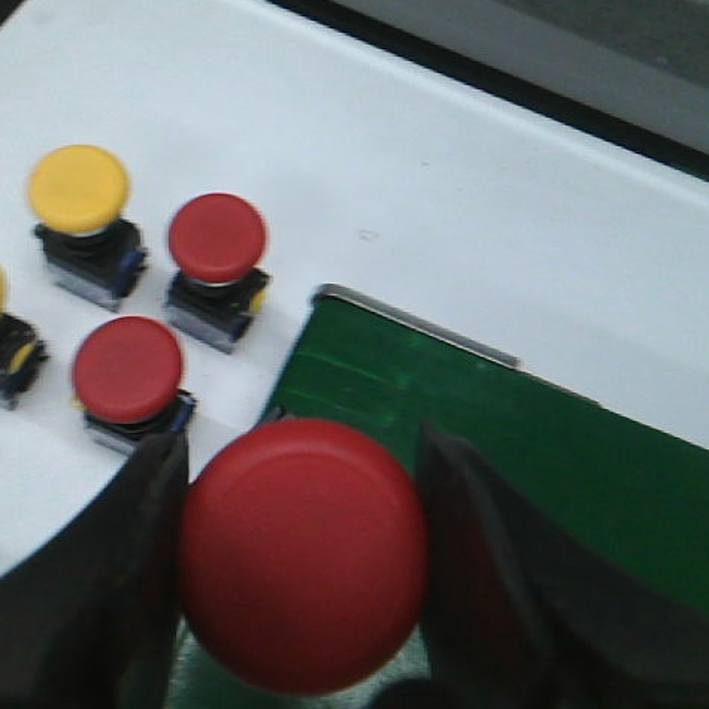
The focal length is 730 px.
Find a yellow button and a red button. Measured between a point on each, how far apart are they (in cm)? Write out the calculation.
Yellow button: at (78, 190), depth ≈ 27.2 cm
Red button: at (303, 536), depth ≈ 10.2 cm
Gap in the image plane ≈ 11.3 cm
Depth gap = 27.2 - 10.2 = 17.0 cm
Total distance = √(gap in the image plane² + depth gap²) = √(11.3² + 17.0²) = 20.4 cm
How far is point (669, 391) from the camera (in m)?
0.345
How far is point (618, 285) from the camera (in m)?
0.367
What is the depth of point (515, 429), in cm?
25.7
